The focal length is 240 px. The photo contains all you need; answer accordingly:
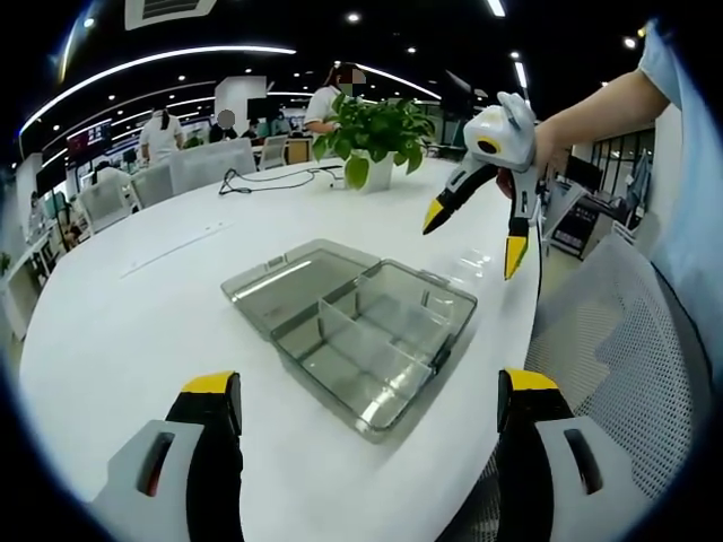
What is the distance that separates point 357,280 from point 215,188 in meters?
0.874

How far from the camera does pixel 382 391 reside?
0.182 metres

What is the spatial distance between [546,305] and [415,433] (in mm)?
264

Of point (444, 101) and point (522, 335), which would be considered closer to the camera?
point (522, 335)

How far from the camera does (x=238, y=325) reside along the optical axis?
231 millimetres

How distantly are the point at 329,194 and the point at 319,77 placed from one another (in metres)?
5.534

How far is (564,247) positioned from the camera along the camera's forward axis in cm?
222.8

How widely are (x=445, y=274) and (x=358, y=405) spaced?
23.0cm

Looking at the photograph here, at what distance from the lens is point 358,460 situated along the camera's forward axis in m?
0.130

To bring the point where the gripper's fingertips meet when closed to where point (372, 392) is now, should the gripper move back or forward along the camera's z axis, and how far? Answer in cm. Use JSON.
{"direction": "forward", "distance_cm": 6.5}

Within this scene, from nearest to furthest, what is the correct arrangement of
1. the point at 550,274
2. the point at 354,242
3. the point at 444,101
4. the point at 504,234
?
the point at 354,242 → the point at 504,234 → the point at 444,101 → the point at 550,274

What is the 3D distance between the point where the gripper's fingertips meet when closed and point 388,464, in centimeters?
8.2

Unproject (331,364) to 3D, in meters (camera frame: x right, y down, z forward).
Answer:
(-0.033, 0.086, 0.203)

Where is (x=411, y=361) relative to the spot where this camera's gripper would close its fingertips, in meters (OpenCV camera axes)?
(0.027, 0.005, 0.037)

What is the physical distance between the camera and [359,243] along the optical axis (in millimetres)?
403

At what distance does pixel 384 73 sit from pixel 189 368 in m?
5.892

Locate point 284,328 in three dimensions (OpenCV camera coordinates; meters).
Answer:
(-0.069, 0.049, 0.185)

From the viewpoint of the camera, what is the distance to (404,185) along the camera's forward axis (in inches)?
30.97

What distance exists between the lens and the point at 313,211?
52.5cm

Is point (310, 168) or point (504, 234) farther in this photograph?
point (310, 168)

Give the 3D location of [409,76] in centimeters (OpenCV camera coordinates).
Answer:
(92.8, -428.3, 394.8)

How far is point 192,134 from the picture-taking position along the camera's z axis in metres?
3.664

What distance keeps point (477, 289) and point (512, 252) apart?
0.101 metres

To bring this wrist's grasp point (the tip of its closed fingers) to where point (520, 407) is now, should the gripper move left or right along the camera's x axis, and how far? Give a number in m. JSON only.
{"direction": "right", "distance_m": 0.054}

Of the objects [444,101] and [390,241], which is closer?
[390,241]

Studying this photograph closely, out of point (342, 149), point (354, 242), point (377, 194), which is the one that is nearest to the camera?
point (354, 242)

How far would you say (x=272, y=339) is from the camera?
0.169 metres
